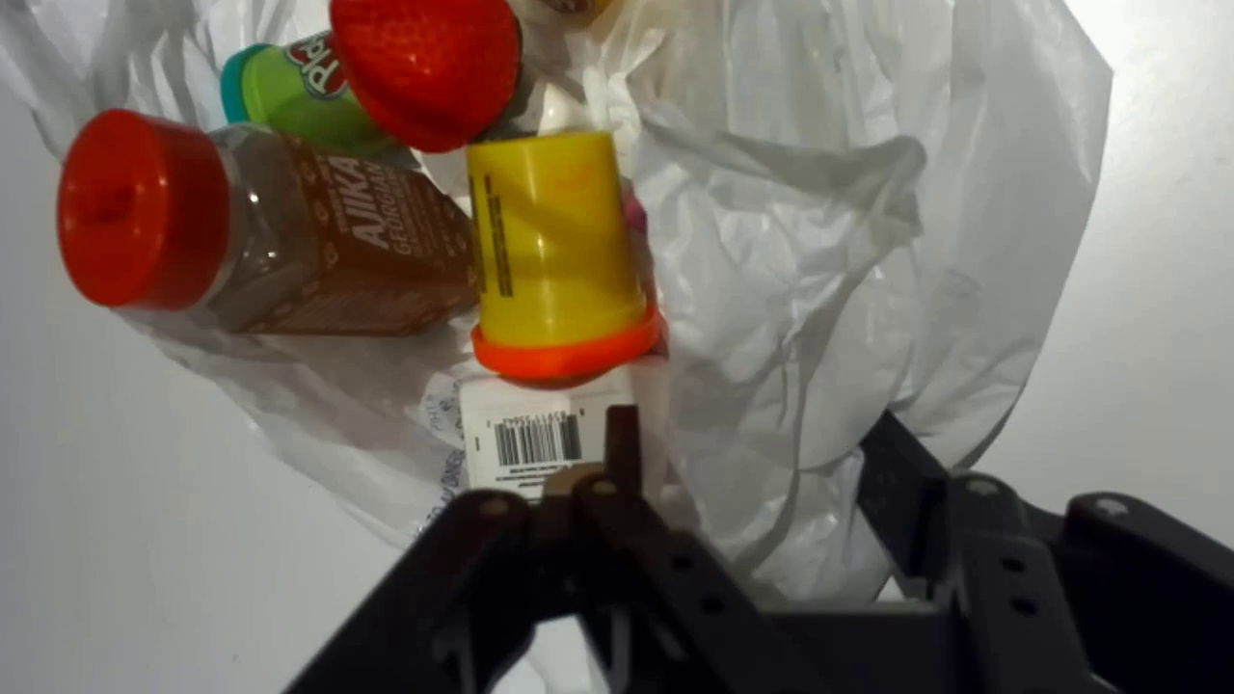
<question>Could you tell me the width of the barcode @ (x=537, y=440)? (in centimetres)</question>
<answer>1.3 cm</answer>
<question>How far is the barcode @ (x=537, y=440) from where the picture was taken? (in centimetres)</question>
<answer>18.9 cm</answer>
